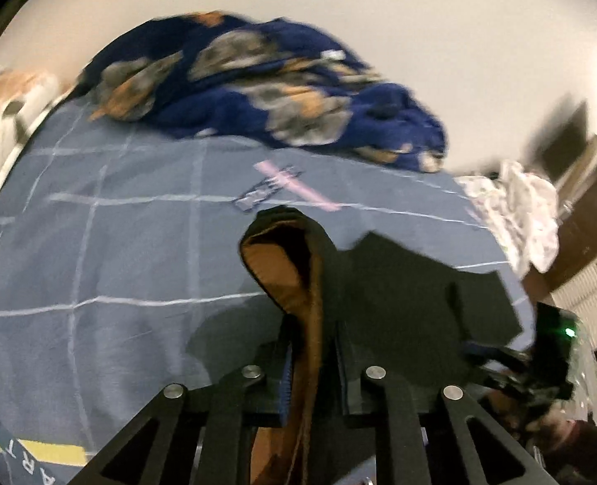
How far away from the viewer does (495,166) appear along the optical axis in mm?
1018

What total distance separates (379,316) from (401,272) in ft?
0.290

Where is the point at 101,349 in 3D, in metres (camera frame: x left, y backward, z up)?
(0.153, -0.139, -0.078)

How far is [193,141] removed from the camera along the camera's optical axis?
0.319 m

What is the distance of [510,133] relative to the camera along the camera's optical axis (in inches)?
32.23

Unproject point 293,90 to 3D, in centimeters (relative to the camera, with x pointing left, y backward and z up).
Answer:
(1.1, -36.5, 24.9)

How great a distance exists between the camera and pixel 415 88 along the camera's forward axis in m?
0.584

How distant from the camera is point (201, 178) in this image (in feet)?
0.982

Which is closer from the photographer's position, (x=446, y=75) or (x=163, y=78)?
(x=163, y=78)

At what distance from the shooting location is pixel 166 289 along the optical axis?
0.204 metres

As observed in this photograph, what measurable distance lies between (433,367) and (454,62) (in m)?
0.801

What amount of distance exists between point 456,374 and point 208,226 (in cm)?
35.5

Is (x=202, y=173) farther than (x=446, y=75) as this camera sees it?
No

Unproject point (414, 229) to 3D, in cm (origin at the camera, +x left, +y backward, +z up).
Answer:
(-21.0, -43.0, 2.5)

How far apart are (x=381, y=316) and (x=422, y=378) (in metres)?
0.089

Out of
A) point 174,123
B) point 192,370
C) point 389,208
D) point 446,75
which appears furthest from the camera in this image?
point 446,75

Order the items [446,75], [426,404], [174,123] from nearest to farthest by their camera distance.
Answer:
1. [426,404]
2. [174,123]
3. [446,75]

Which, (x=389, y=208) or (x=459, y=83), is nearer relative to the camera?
(x=389, y=208)

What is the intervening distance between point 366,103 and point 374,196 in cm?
18.9

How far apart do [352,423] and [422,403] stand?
0.072 feet

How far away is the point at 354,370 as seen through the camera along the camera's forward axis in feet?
0.251

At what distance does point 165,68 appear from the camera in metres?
0.257

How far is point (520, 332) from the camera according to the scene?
0.351 m
